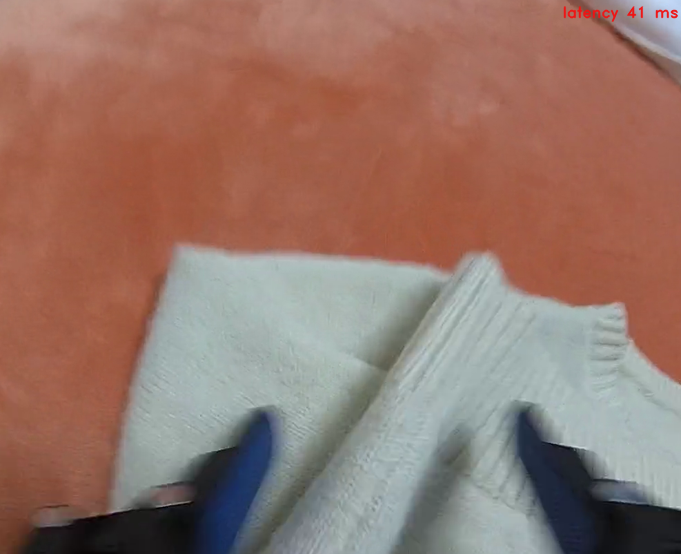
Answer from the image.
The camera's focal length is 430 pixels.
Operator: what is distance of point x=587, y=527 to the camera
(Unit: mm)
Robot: 61
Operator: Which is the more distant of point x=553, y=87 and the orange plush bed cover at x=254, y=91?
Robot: point x=553, y=87
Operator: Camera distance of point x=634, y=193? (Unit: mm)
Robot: 310
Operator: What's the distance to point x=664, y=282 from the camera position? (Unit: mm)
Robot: 269
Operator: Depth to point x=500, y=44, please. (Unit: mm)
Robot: 347
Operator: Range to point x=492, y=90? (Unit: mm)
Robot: 294
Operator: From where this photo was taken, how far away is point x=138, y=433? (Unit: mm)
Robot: 123
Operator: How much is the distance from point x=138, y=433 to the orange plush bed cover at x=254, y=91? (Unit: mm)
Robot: 173
